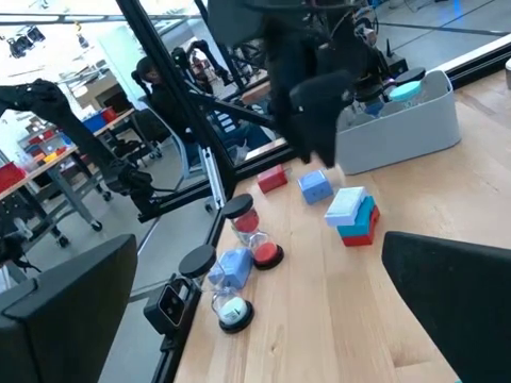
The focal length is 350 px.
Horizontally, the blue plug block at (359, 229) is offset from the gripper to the right.
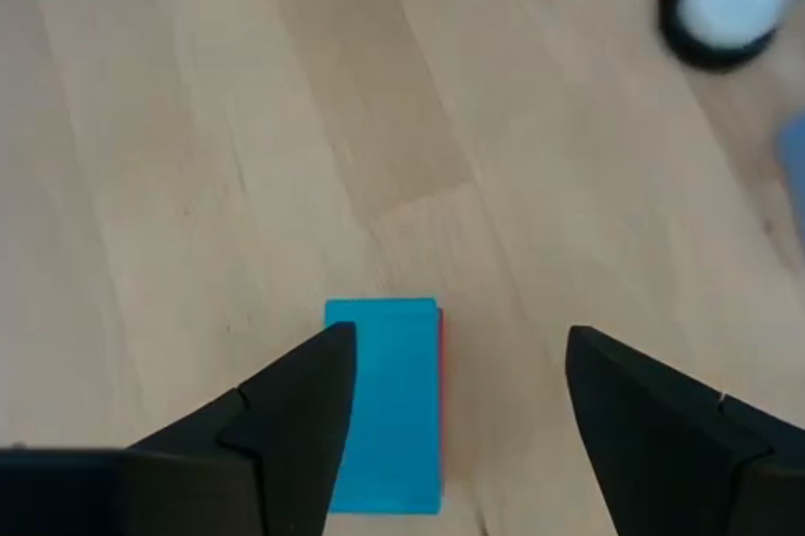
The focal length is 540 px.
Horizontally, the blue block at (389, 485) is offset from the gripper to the left.
